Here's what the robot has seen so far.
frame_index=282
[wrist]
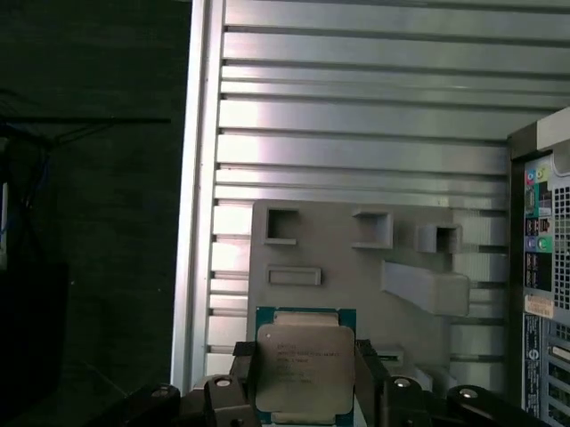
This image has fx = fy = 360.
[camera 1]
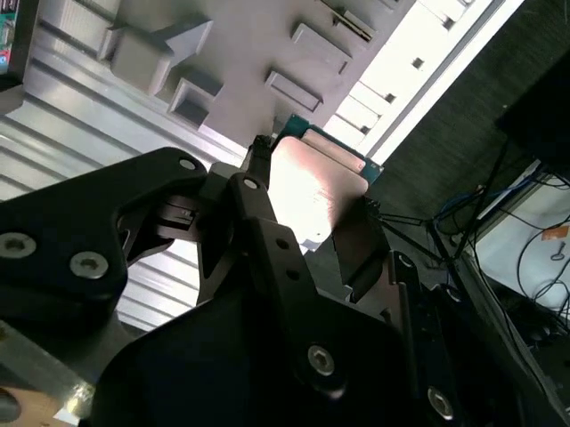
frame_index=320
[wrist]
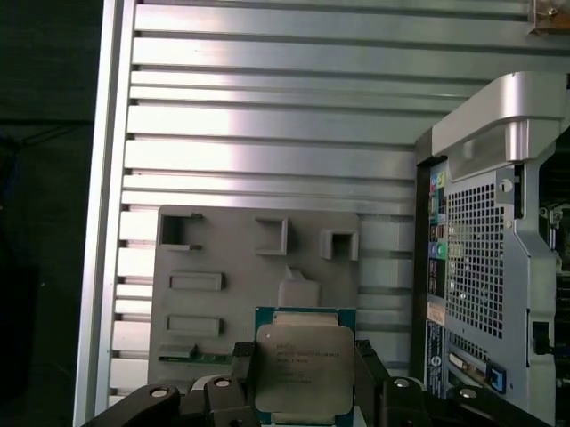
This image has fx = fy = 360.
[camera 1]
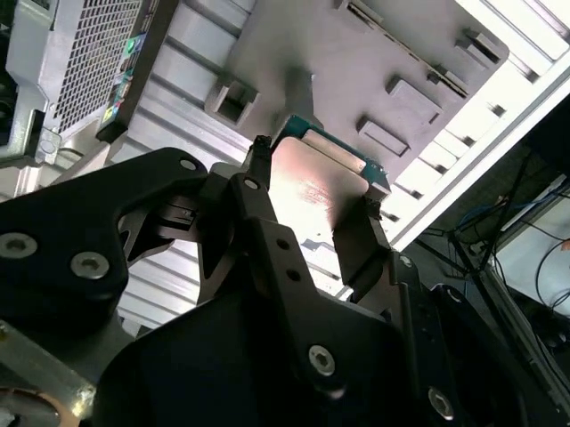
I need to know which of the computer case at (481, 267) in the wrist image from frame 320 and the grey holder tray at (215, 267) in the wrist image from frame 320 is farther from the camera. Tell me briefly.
Probably the grey holder tray.
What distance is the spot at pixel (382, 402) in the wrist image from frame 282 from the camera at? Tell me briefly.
Estimated at 4.3 inches.
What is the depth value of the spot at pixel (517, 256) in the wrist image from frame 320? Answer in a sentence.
Its depth is about 9.0 inches.
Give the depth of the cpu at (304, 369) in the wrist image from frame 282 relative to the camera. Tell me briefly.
Looks like 6.0 inches.
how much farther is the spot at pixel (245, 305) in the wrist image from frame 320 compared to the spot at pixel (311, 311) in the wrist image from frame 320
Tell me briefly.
Looks like 8.3 inches.
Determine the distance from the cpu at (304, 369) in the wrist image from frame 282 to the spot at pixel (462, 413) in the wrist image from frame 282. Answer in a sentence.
That's roughly 2.6 inches.
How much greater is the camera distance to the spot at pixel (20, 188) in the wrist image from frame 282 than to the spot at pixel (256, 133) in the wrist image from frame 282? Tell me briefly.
Estimated 30.7 inches.
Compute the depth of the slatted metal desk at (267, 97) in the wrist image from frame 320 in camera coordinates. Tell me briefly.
Estimated at 15.6 inches.
